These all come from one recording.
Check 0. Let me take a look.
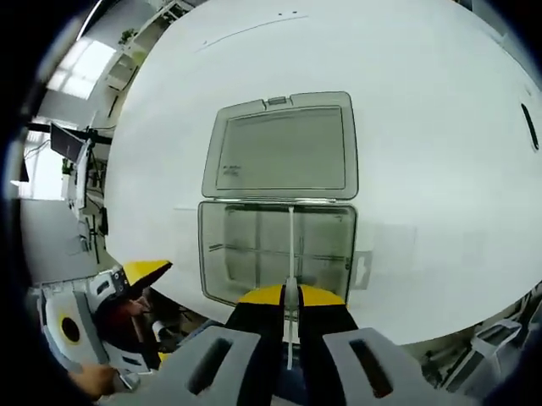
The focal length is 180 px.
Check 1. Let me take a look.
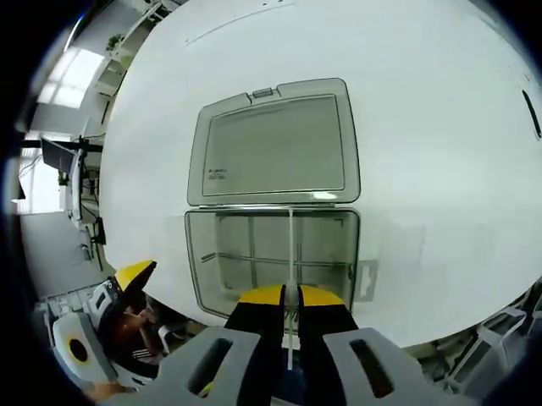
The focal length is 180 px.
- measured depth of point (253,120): 17.7cm
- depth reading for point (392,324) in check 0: 16.1cm
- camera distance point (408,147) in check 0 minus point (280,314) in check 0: 9.0cm
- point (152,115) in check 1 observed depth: 25.4cm
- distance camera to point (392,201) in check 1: 15.2cm
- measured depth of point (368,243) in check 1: 16.0cm
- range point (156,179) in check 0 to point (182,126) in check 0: 11.5cm
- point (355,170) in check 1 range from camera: 13.1cm
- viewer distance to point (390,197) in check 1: 15.2cm
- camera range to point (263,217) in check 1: 18.8cm
